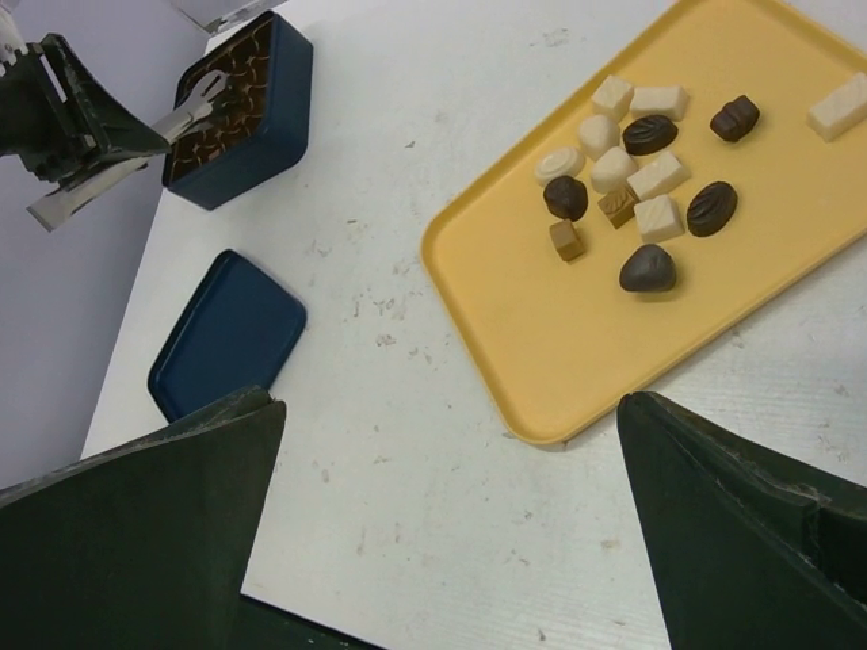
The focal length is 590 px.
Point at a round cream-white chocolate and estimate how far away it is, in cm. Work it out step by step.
Position in the image: (561, 163)
Endpoints: (535, 171), (582, 158)
Size in pixels = sqrt((582 - 535)**2 + (171 - 158)**2) = 49 px
Physical size ~ 3.6 cm
Depth = focal length * physical size / size in pixels = 590 * 3.6 / 49 = 43.3 cm
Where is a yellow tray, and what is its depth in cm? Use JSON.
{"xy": [572, 341], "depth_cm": 40.0}
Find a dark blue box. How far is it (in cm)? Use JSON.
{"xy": [229, 156], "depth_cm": 63.3}
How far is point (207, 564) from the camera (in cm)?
10.7
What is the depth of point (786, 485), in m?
0.083
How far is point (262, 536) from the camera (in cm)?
50.9
